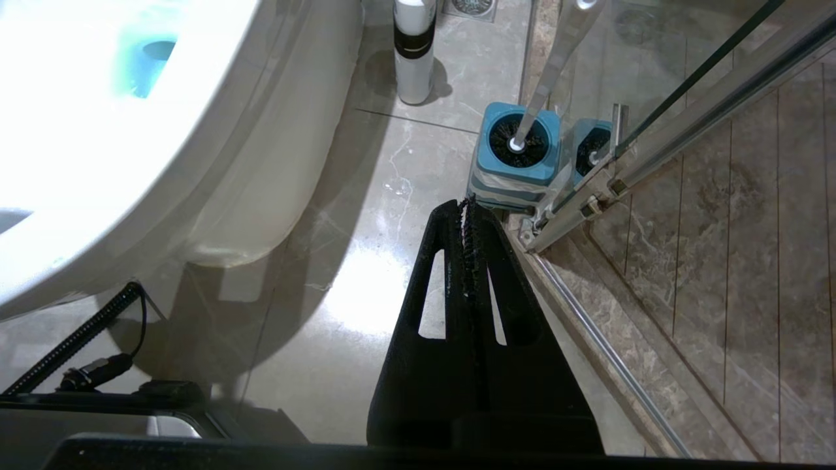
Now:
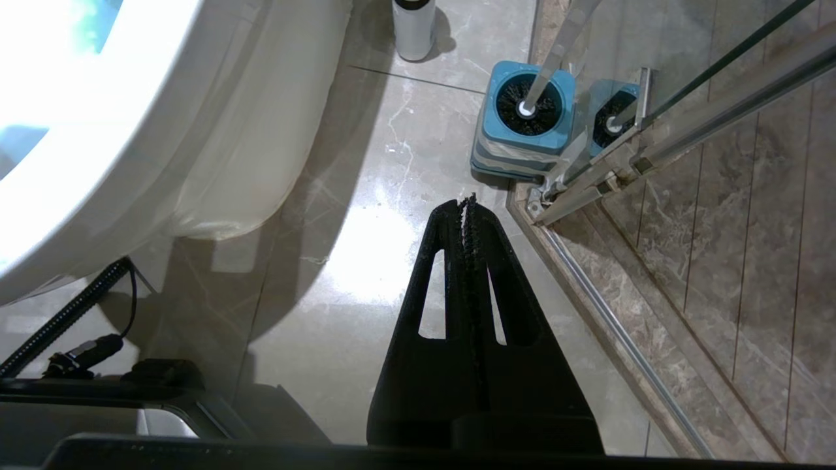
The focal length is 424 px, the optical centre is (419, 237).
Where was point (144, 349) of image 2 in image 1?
[149, 373]
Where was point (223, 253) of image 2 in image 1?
[231, 280]
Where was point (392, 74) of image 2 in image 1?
[393, 116]
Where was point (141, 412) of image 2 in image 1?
[153, 420]
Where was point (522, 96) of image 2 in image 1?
[512, 133]
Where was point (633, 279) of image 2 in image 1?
[622, 304]
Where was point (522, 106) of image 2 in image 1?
[513, 141]
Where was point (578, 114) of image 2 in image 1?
[565, 151]
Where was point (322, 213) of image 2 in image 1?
[326, 243]
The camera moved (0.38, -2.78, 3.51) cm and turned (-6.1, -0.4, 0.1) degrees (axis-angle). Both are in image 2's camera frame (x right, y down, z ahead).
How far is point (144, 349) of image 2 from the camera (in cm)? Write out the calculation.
Match in image 1: (149, 373)
Lens distortion: small
Corrected for the turn = (149, 373) rotated by (6.1, 0.4, -0.1) degrees = (161, 325)
Parallax in y = 325 − 349 = -24 px
Pixels from centre = 325 − 237 = 88 px
Depth = (focal length × move down − pixels from centre × move ahead) / parallax = (424 × (-2.78) − 88 × 3.51) / (-24) = (-1178.72 − 308.88) / (-24) = -1487.6 / (-24) = 62.0 cm
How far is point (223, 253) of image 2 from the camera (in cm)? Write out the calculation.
Match in image 1: (231, 280)
Lens distortion: small
Corrected for the turn = (231, 280) rotated by (6.1, 0.4, -0.1) degrees = (236, 235)
Parallax in y = 235 − 253 = -18 px
Pixels from centre = 235 − 237 = -2 px
Depth = (focal length × move down − pixels from centre × move ahead) / parallax = (424 × (-2.78) − (-2) × 3.51) / (-18) = (-1178.72 − (-7.02)) / (-18) = -1171.7 / (-18) = 65.1 cm
